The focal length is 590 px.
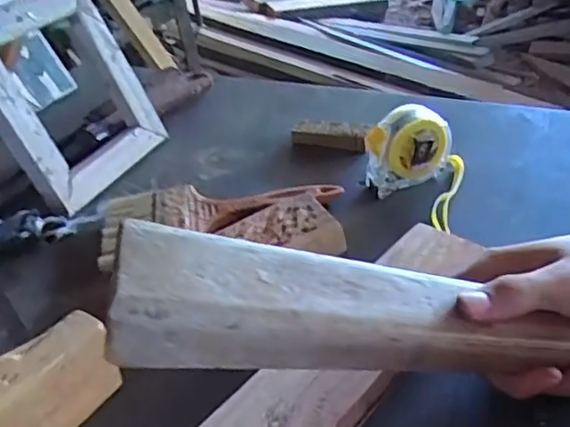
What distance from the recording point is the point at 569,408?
0.30 m

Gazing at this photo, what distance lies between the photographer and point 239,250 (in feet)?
0.84

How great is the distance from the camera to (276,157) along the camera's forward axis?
1.889 feet

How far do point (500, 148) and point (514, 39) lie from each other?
1.99 m

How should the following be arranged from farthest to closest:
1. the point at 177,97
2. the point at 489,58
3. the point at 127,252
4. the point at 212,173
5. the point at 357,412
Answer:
the point at 489,58 > the point at 177,97 > the point at 212,173 > the point at 357,412 > the point at 127,252

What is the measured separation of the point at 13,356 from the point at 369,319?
0.639 feet

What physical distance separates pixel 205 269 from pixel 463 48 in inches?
90.86

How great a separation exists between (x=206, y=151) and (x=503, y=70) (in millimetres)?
1911

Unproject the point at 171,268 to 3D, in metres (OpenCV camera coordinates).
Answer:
(-0.044, 0.022, 0.241)

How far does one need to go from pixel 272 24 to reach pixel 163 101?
2078 millimetres

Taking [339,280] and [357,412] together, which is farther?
[357,412]

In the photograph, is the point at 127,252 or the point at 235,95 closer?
the point at 127,252

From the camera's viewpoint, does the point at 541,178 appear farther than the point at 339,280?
Yes

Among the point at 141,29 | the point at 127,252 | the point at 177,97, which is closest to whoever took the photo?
the point at 127,252

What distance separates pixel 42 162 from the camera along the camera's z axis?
0.50 meters

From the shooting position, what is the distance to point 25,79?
27.27 inches

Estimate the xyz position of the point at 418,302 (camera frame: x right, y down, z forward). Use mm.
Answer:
(62, 42, 268)

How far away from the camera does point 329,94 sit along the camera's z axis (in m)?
0.66

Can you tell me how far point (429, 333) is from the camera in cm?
26.2

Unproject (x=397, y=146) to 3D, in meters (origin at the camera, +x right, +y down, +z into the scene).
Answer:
(0.090, -0.054, 0.465)

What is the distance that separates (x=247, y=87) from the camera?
722 millimetres

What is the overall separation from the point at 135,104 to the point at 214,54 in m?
1.92

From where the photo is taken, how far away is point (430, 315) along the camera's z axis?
265 mm
